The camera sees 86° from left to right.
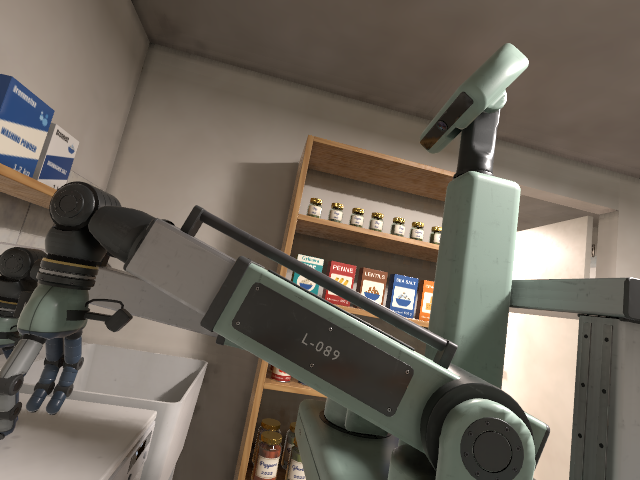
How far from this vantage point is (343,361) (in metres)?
0.363

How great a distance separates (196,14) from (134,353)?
1433mm

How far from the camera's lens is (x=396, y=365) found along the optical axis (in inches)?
14.20

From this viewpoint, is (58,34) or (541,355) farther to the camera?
(541,355)

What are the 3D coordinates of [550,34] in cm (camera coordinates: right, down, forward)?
(80.9, -72.1, 121.3)

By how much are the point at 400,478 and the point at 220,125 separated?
1.644 meters

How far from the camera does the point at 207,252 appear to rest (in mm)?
395

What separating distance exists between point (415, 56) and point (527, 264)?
73.96 inches

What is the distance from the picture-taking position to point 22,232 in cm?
107.7

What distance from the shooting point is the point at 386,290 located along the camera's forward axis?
1.716 metres

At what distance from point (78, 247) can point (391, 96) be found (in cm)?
164.5

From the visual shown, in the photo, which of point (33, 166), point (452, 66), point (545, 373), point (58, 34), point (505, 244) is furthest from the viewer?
point (545, 373)

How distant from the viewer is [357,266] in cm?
170.6

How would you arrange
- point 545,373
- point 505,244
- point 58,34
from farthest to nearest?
1. point 545,373
2. point 58,34
3. point 505,244

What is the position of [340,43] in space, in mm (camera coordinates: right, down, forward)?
(86, -820, 1443)

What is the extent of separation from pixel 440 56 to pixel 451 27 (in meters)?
0.152

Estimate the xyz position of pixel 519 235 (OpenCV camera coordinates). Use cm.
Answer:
(157.7, -3.6, 273.2)

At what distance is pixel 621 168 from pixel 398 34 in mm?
1632

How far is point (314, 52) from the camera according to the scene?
1.526 m

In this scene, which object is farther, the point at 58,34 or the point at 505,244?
the point at 58,34

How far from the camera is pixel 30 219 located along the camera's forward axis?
3.609 feet

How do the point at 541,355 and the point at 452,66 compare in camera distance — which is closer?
the point at 452,66

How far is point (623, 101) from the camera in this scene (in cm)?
146.8
